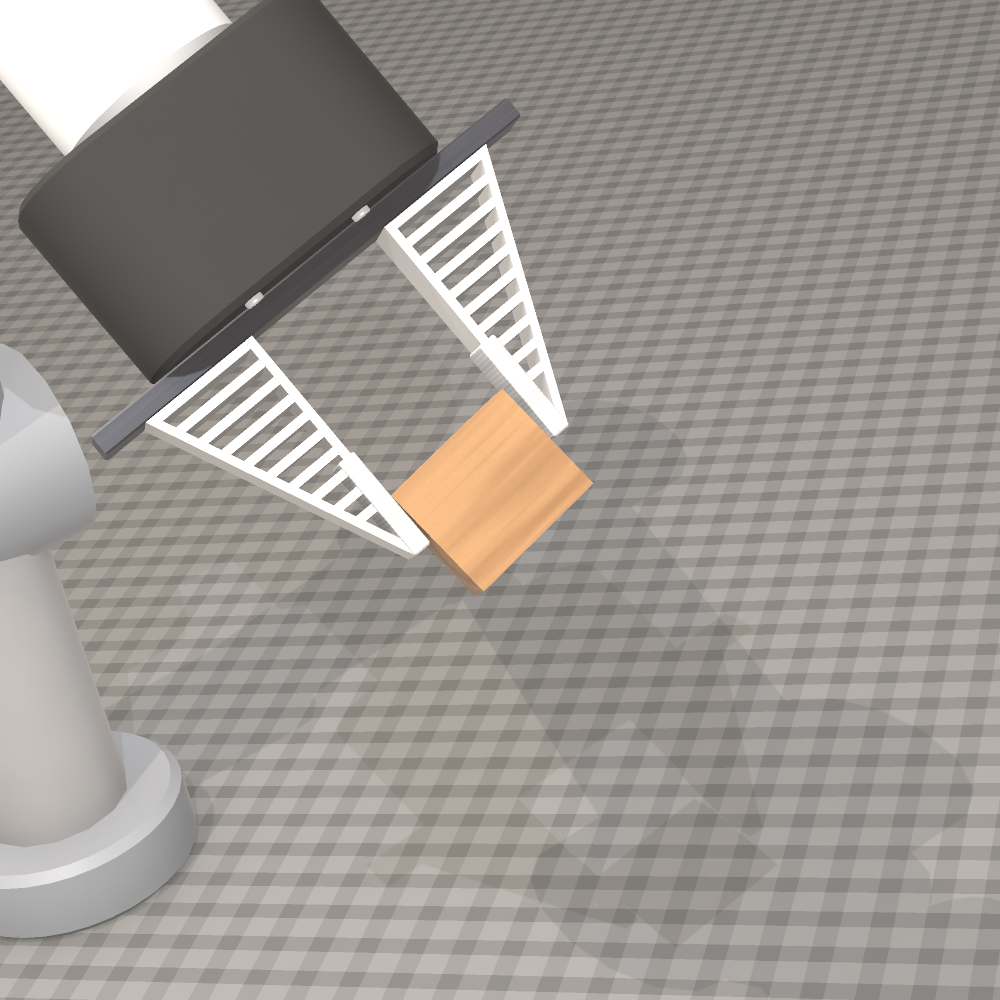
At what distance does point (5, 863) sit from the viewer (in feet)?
3.497

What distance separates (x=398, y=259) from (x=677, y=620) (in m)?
0.595

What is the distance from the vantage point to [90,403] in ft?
5.139

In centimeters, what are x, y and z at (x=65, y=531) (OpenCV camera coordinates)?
(-18.2, 1.3, 102.9)

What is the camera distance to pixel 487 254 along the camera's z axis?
1648mm

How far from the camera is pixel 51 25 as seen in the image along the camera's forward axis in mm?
588

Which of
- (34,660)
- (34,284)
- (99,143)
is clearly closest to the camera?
(99,143)

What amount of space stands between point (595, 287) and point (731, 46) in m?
0.432

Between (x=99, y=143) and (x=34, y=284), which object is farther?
(x=34, y=284)

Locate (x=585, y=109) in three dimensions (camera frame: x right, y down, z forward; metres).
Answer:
(0.065, -0.296, 1.859)

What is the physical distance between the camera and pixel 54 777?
41.73 inches

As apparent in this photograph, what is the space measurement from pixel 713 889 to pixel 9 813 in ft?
1.008

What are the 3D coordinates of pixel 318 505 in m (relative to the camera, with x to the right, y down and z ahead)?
(-0.045, 0.001, 0.604)

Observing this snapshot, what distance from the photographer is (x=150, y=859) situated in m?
1.074

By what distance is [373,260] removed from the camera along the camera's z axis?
1.680 meters

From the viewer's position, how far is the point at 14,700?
1039mm

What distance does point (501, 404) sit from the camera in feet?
2.010

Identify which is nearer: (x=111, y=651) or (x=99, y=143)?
(x=99, y=143)

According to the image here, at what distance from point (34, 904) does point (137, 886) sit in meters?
0.045

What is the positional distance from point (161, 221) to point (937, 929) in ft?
1.661

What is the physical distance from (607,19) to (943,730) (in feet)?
3.591

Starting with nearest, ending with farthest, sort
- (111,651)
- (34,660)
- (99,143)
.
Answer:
(99,143) < (34,660) < (111,651)

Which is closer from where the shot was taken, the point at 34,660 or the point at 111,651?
the point at 34,660
